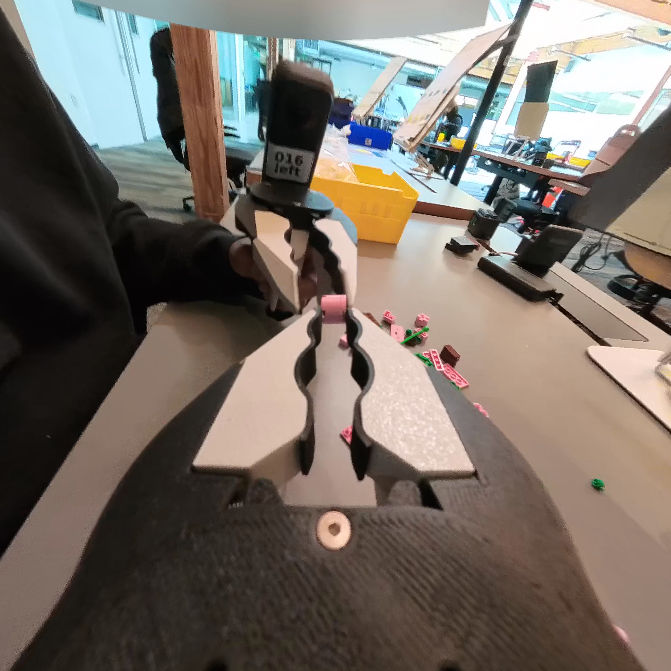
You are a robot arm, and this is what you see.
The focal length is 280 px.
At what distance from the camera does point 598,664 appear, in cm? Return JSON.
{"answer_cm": 4}
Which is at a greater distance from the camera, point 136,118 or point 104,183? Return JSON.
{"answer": "point 136,118"}
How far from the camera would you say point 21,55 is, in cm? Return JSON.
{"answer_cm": 20}
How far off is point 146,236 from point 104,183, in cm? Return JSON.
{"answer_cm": 6}
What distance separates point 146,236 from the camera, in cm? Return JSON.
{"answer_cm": 32}
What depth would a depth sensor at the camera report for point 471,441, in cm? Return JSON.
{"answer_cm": 7}
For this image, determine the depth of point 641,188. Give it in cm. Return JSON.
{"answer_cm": 30}
